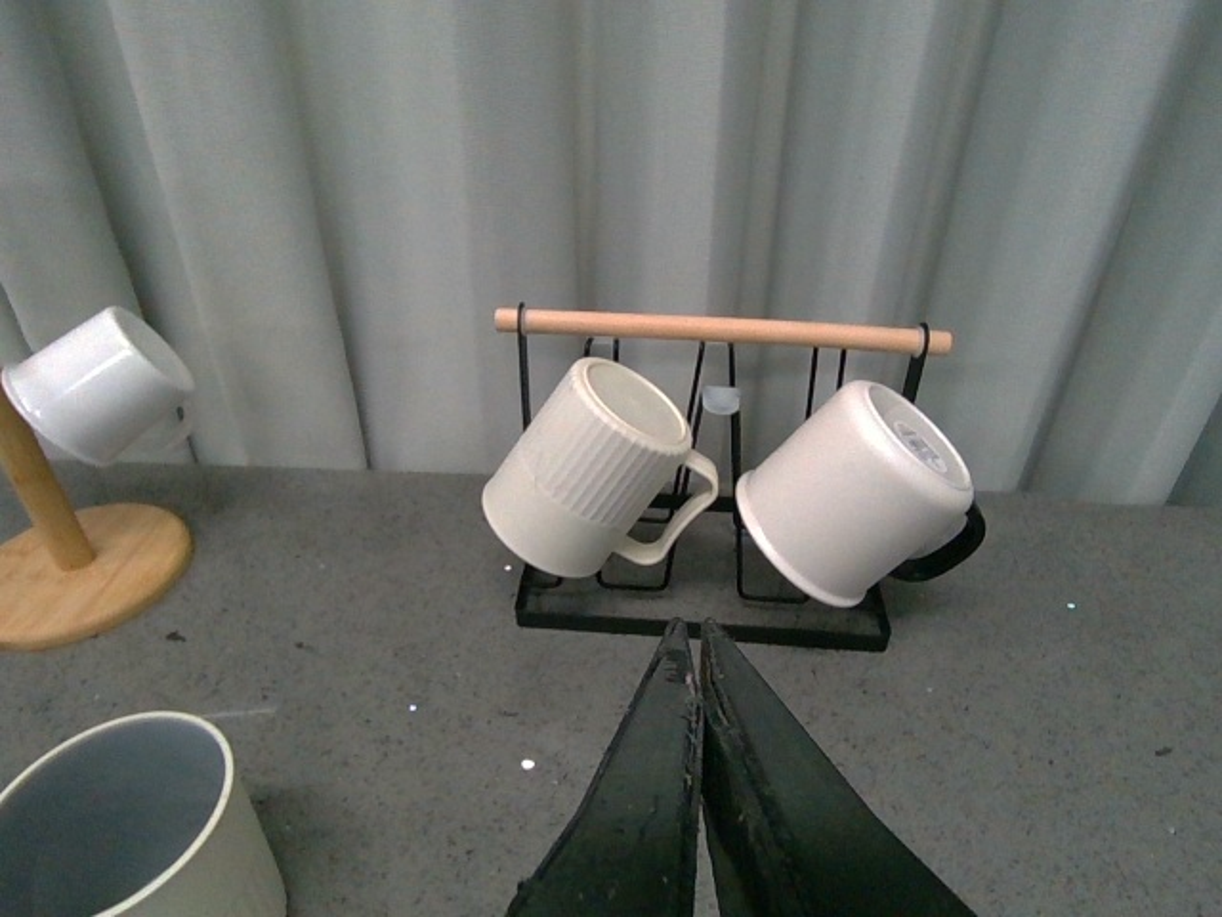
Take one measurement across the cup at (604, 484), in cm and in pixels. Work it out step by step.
Actual size ≈ 11.6 cm
Edges: (543, 569), (668, 397)
Size in pixels = √((668 - 543)² + (569 - 397)²) = 213 px
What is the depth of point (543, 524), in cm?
39.5
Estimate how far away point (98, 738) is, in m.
0.278
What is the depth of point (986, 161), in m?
0.499
